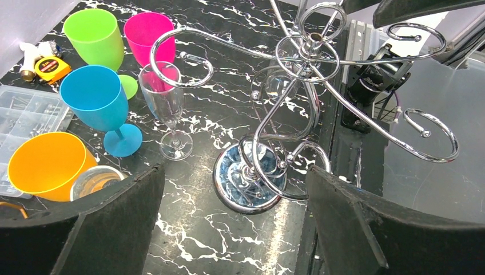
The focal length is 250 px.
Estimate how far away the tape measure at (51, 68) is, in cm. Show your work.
Actual size ≈ 5.7 cm
Edge pixels: (42, 78), (60, 59)
Size in pixels = √((60 − 42)² + (78 − 59)²) = 26 px
Depth = focal length × actual size ÷ size in pixels = 250 × 5.7 ÷ 26 = 54.8 cm
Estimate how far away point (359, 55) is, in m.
0.690
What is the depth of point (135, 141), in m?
0.498
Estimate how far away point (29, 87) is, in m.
0.530
